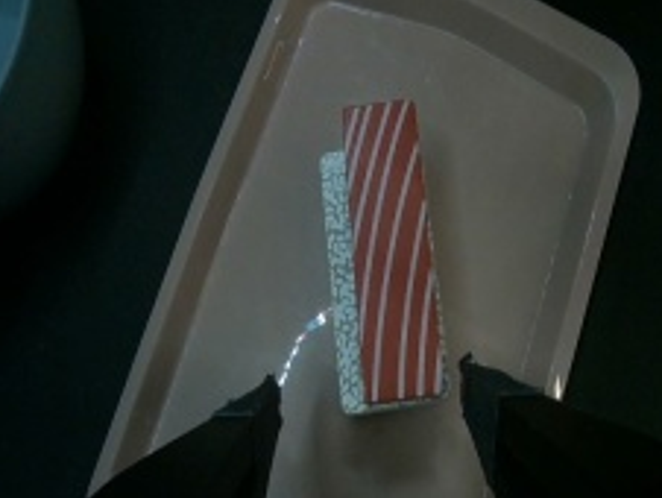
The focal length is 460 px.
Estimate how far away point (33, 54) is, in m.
0.16
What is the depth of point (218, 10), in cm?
21.4
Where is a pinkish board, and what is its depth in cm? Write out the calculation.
Location: (531, 150)
Opposite edges: (167, 271), (562, 392)
Size in the image = sqrt((562 - 167)^2 + (392 - 271)^2) = 413 px
True size: about 15.9 cm
Distance = focal length * true size / size in the image = 460 * 15.9 / 413 = 17.7 cm
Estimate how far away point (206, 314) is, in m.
0.19
